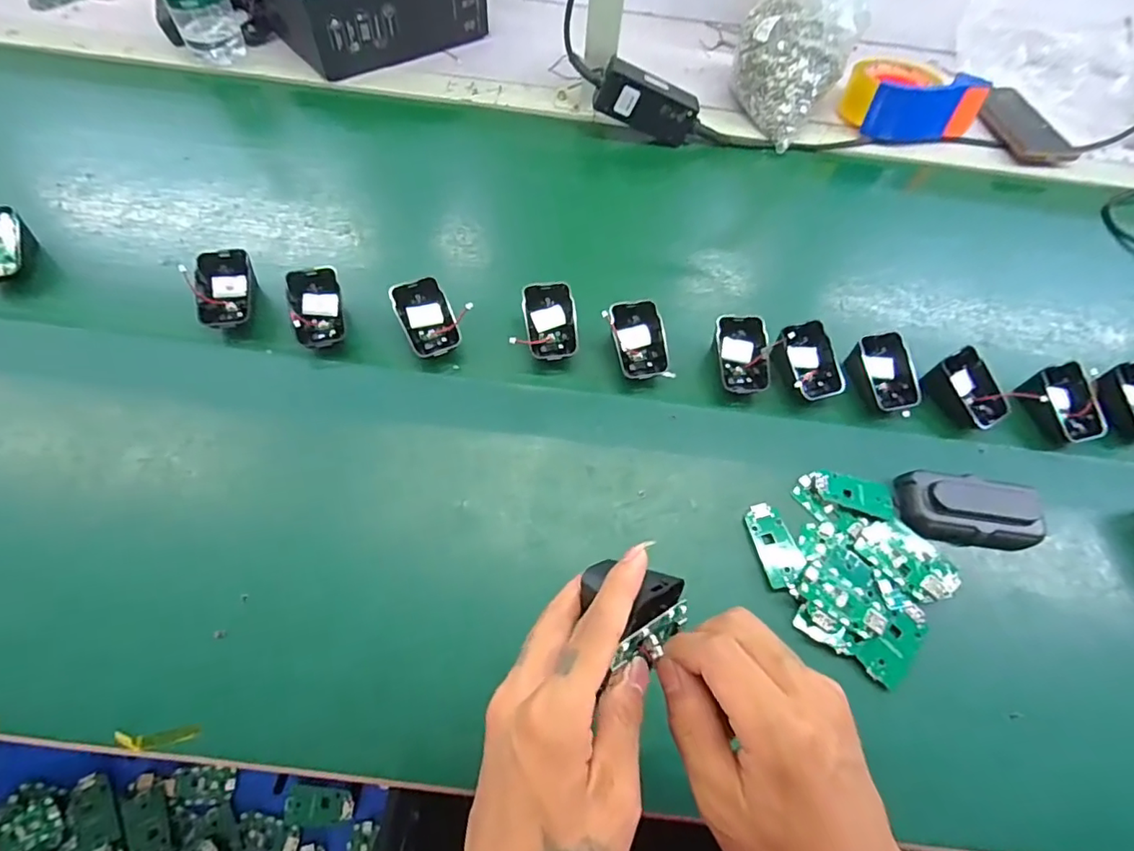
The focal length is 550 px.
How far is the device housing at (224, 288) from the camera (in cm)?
48.7
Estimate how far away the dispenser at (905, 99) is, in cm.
69.4
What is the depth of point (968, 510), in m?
0.421
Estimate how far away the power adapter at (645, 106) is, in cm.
63.5
